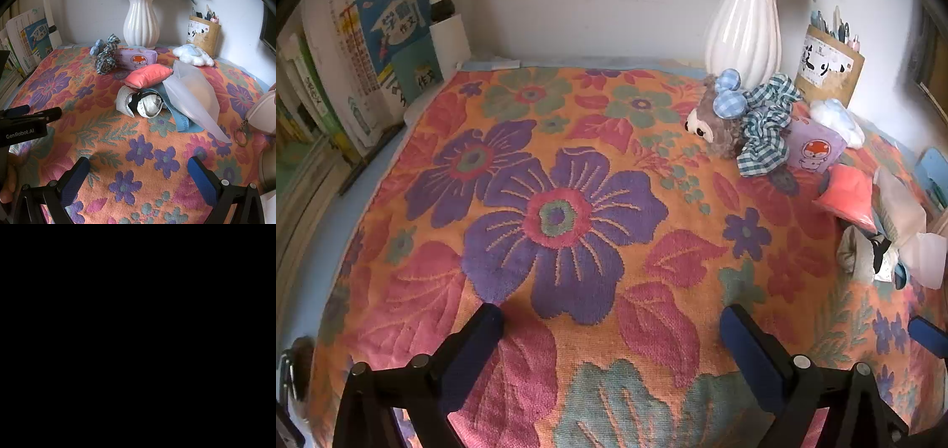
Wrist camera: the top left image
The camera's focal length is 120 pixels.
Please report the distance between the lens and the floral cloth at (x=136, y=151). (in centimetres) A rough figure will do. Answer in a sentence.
The floral cloth at (x=136, y=151) appears at a camera distance of 11 centimetres.
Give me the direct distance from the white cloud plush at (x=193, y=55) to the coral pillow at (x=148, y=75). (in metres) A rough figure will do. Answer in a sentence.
Measured in 3D, the distance from the white cloud plush at (x=193, y=55) to the coral pillow at (x=148, y=75) is 0.14 metres.
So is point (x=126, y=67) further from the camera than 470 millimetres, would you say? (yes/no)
No.
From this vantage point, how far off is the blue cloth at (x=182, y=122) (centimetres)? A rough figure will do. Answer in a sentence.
The camera is separated from the blue cloth at (x=182, y=122) by 11 centimetres.
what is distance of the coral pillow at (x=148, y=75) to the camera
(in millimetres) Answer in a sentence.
Relative to the camera, the coral pillow at (x=148, y=75) sits at a depth of 147 millimetres.
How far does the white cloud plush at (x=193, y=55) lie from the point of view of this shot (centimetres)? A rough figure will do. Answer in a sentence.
The white cloud plush at (x=193, y=55) sits 21 centimetres from the camera.
